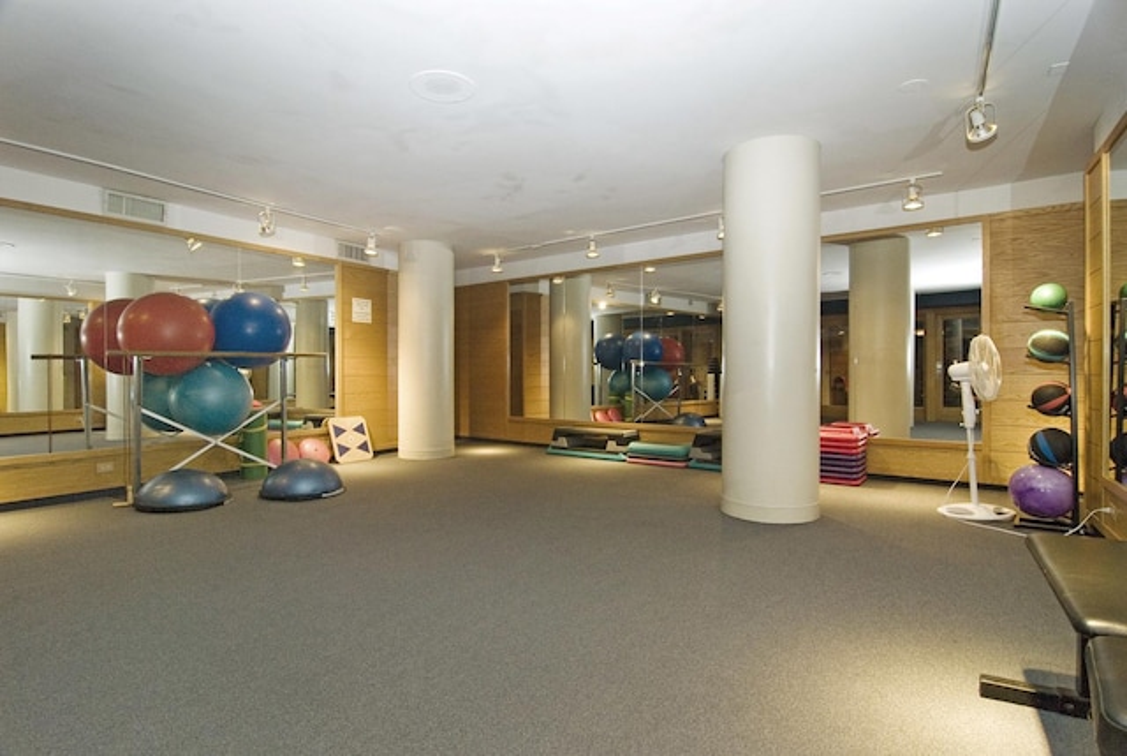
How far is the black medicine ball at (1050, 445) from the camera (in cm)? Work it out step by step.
Endpoints: (1028, 448), (1073, 448)
Actual size ≈ 31.6 cm
Size in the image = 1073 - 1028 = 45 px
Focal length ≈ 610 px
Distance = focal length · actual size / size in the image = 610 · 31.6 / 45 = 428.4 cm
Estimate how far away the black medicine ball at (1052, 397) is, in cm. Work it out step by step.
Endpoints: (1029, 399), (1071, 399)
Actual size ≈ 30.6 cm
Size in the image = 1071 - 1029 = 42 px
Distance = focal length · actual size / size in the image = 610 · 30.6 / 42 = 444.4 cm
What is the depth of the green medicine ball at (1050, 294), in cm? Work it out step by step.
Endpoints: (1029, 297), (1068, 297)
Actual size ≈ 30.6 cm
Size in the image = 1068 - 1029 = 39 px
Distance = focal length · actual size / size in the image = 610 · 30.6 / 39 = 478.6 cm
